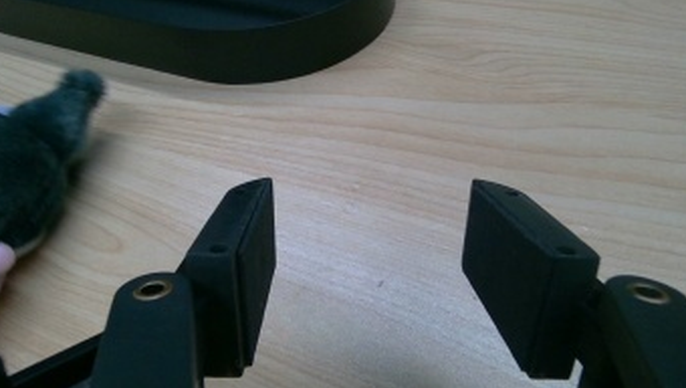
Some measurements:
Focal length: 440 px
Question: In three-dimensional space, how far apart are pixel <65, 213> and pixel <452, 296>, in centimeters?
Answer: Around 15.1 cm.

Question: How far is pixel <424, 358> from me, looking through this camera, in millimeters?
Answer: Around 130 mm.

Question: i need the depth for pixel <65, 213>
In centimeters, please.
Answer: Around 17.1 cm.

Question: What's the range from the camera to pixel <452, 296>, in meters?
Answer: Around 0.141 m.

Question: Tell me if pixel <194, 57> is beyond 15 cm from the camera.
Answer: Yes.

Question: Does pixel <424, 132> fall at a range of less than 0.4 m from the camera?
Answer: Yes.

